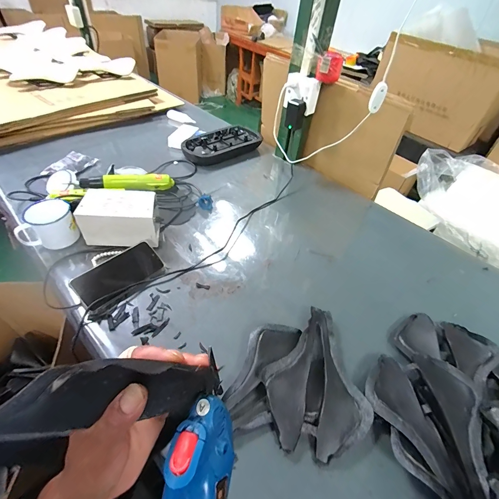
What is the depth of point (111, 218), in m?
0.59
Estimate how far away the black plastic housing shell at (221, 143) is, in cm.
98.0
